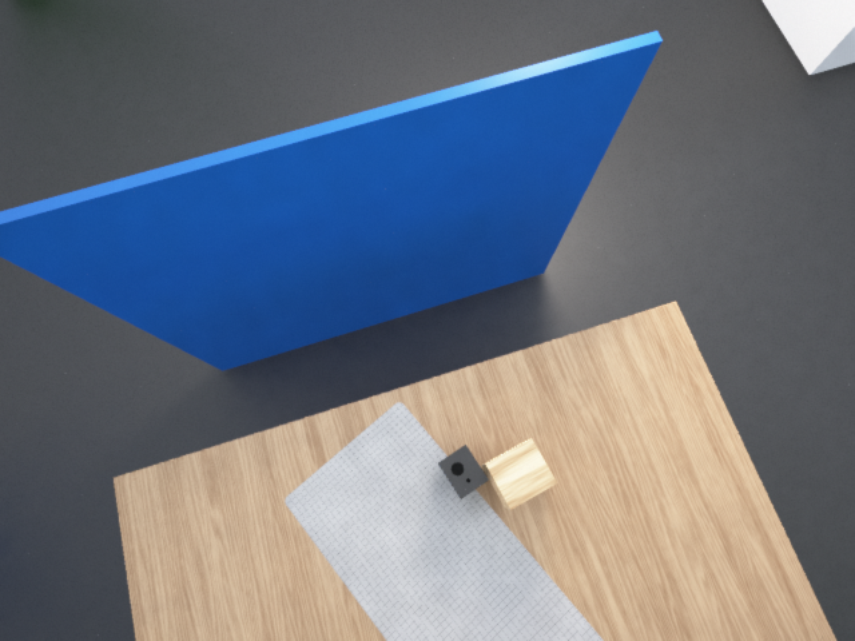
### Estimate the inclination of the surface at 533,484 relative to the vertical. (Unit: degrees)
90

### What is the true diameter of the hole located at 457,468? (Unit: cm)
2.1

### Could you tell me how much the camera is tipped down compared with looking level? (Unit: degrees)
73

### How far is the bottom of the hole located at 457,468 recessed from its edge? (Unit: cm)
2.1

